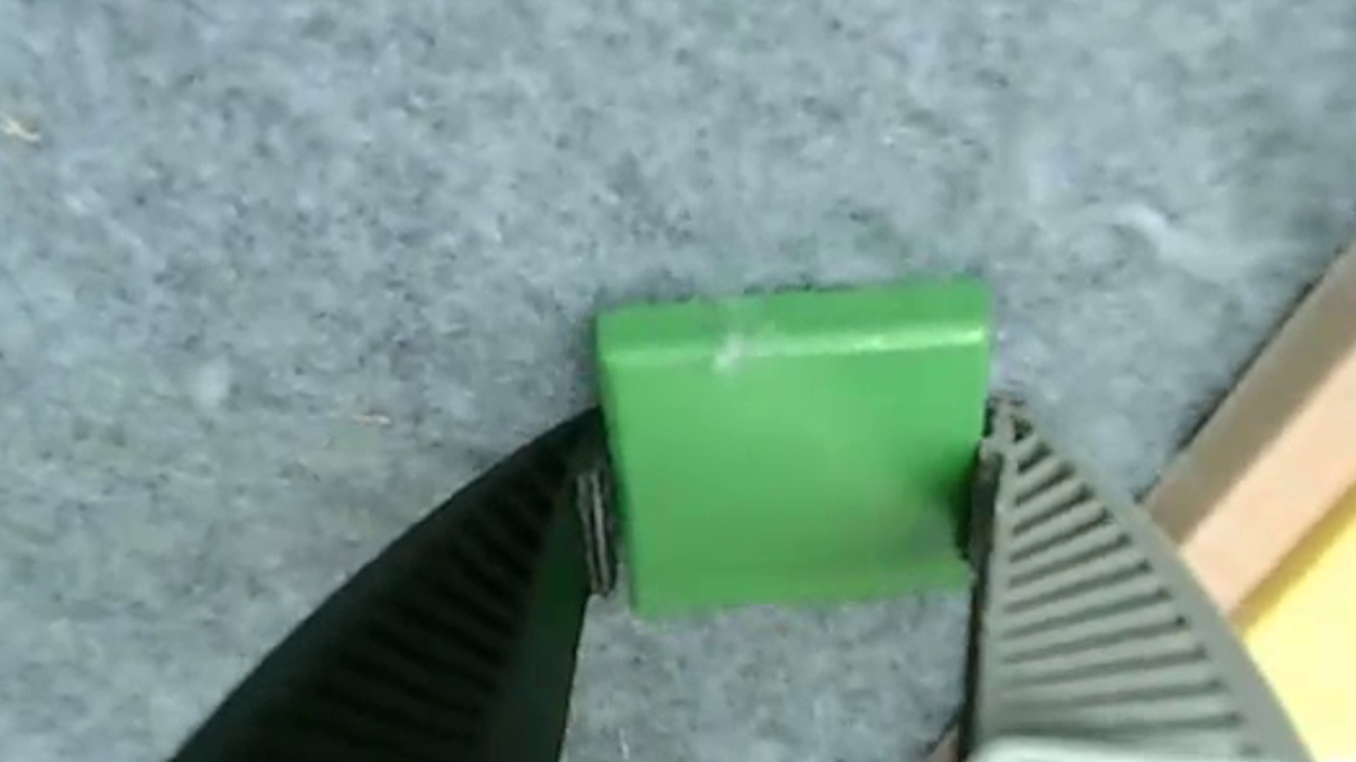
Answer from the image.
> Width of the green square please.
About 3.5 cm, judging by the image.
